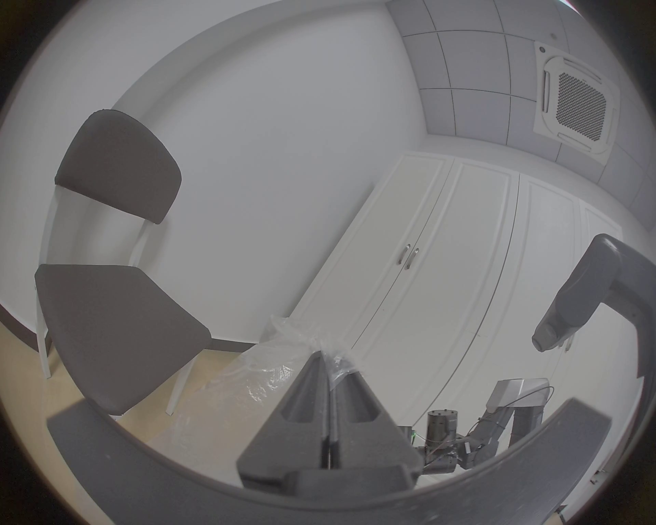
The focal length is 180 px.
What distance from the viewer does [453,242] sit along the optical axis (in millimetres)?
687

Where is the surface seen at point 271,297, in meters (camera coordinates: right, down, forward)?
(-0.357, 0.223, 1.094)

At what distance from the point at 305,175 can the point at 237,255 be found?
562 mm

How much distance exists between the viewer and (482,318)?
51.6cm

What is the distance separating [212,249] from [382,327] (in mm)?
836

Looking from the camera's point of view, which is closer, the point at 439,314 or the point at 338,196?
the point at 439,314

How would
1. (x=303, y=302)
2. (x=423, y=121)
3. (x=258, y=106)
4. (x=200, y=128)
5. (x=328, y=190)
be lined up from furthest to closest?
(x=423, y=121) → (x=328, y=190) → (x=303, y=302) → (x=258, y=106) → (x=200, y=128)

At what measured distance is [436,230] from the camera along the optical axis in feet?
2.46

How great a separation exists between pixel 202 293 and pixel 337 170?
3.439 ft

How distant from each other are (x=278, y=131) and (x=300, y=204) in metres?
0.41

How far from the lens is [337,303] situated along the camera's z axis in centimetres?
86.3

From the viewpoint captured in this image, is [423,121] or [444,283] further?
[423,121]

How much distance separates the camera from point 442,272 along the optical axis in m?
0.67

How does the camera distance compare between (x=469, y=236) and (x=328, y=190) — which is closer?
(x=469, y=236)

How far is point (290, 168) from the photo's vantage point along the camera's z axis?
0.83 m

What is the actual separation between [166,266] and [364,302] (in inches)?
35.53

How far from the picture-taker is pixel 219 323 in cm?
88.4

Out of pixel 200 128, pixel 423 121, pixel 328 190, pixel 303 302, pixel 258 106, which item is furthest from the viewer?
pixel 423 121

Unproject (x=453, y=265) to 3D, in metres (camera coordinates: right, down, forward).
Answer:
(0.537, 0.011, 0.654)

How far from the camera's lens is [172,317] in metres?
0.36

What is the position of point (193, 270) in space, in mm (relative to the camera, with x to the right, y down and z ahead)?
(-617, 36, 694)

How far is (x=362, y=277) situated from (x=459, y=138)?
6.827ft

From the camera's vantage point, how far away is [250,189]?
0.74m
